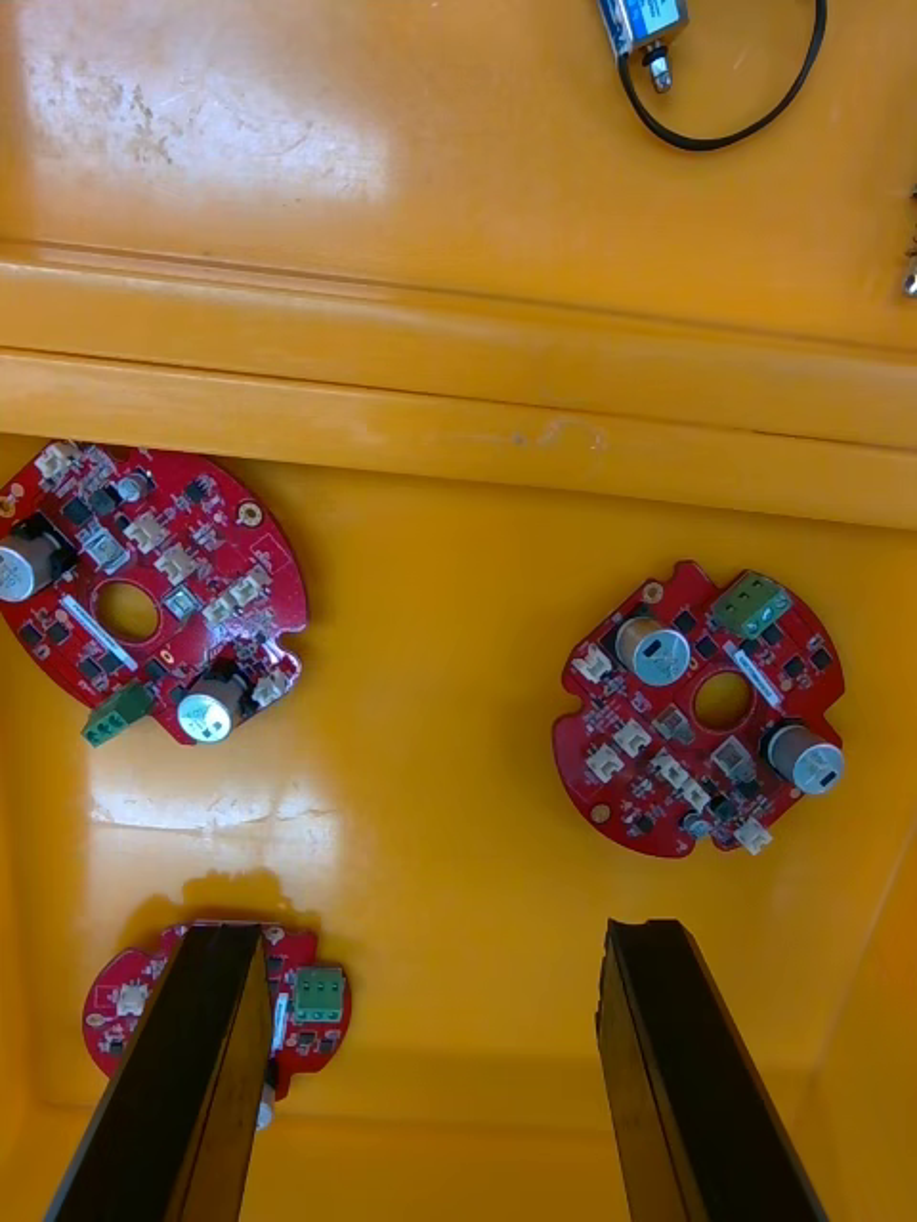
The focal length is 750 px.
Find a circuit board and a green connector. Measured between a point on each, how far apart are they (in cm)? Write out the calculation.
Circuit board: at (639, 766), depth: about 22.3 cm
Green connector: at (132, 701), depth: about 21.7 cm
Gap in the image plane: about 15.0 cm
Depth gap = 22.3 - 21.7 = 0.6 cm
Total distance = sqrt(gap in the image plane^2 + depth gap^2) = sqrt(15.0^2 + 0.6^2) = 15.0 cm
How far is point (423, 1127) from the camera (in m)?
0.29
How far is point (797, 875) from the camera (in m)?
0.26
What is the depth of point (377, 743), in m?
0.23
